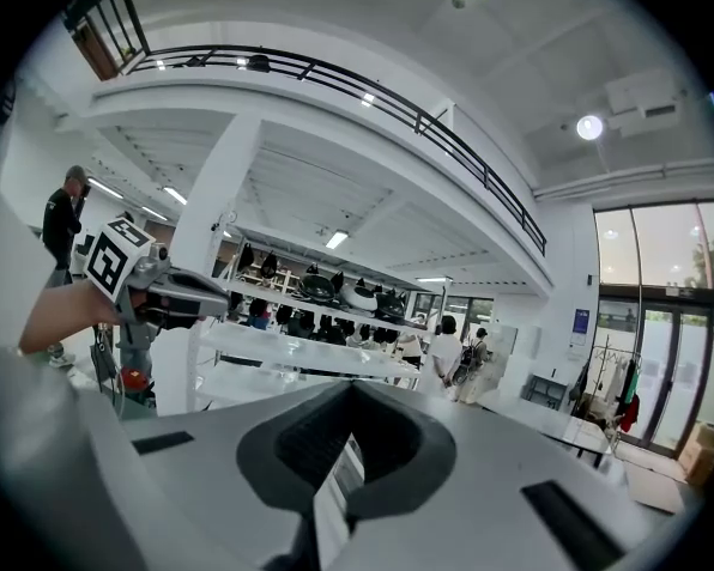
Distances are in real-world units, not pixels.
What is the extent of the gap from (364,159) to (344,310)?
1.21m

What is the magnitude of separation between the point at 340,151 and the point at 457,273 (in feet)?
13.30

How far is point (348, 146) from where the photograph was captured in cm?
119.5

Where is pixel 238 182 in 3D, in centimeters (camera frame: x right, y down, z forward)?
(-86.0, -76.2, 109.1)

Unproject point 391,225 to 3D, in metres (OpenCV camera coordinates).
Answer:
(0.544, -0.959, 2.794)

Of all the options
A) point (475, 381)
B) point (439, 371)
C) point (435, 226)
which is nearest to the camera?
point (439, 371)

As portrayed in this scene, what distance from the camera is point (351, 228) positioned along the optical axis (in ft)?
10.45

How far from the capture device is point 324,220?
10.459ft

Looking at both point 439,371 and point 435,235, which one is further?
point 435,235

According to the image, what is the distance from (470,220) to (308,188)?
2.04m

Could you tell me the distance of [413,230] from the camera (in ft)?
9.03

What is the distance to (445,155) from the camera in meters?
1.42

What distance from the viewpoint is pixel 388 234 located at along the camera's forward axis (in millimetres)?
3123

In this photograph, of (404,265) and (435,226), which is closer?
(435,226)

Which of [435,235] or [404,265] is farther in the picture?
[404,265]

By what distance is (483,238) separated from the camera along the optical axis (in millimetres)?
1879

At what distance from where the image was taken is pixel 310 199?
253.2 cm

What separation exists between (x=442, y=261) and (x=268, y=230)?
338.9 cm

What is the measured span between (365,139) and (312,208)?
5.806 ft

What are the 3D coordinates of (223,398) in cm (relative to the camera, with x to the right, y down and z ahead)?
(-97.1, 80.9, 99.7)

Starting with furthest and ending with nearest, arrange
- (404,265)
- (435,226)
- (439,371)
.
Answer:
1. (404,265)
2. (435,226)
3. (439,371)

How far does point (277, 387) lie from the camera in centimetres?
139.0

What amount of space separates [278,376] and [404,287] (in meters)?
1.71
